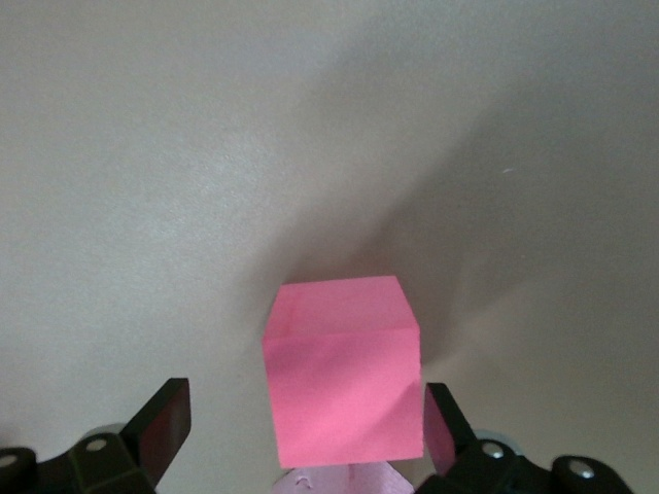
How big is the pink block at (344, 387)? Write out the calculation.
True size ≈ 8.1 cm
Edges: (336, 280), (351, 462)
Apparent size = √((351 - 336)² + (462 - 280)²) = 183 px
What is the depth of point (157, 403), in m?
0.128
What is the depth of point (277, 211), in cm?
19.7
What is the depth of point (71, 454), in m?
0.101
